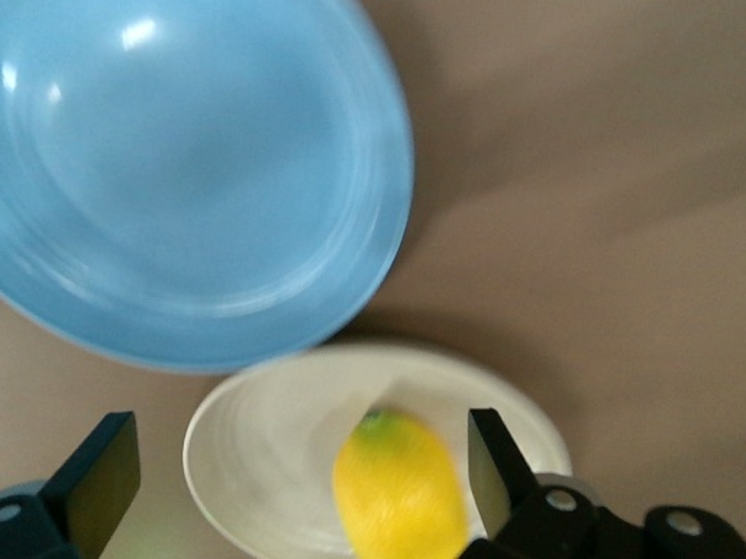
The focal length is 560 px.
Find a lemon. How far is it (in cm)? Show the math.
Pixel: (400, 488)
Edges: (332, 483), (459, 483)
Span in the image = 459 − 332 = 127 px
Real span ≈ 6.5 cm
Distance = focal length × real span / span in the image = 560 × 6.5 / 127 = 28.7 cm
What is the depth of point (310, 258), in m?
0.243
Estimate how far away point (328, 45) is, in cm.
19.9
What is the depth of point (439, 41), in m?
0.208
